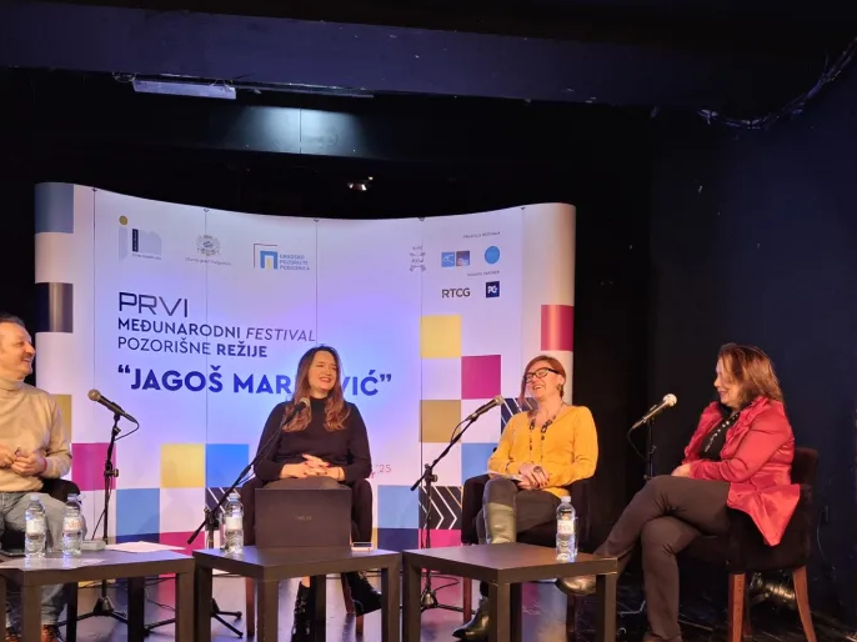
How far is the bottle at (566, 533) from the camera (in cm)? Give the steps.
Opposite edges: (566, 496), (566, 562)
True size ≈ 22.5 cm
Apparent size = 562 - 496 = 66 px
Focal length ≈ 900 px
Distance from the camera = focal length * true size / apparent size = 900 * 22.5 / 66 = 306.8 cm
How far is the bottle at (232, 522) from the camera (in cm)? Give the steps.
Opposite edges: (232, 491), (233, 553)
True size ≈ 22.6 cm
Apparent size = sqrt((233 - 232)^2 + (553 - 491)^2) = 62 px
Distance from the camera = focal length * true size / apparent size = 900 * 22.6 / 62 = 328.1 cm
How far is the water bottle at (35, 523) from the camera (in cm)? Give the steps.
Opposite edges: (34, 494), (34, 558)
True size ≈ 22.3 cm
Apparent size = 558 - 494 = 64 px
Distance from the camera = focal length * true size / apparent size = 900 * 22.3 / 64 = 313.6 cm
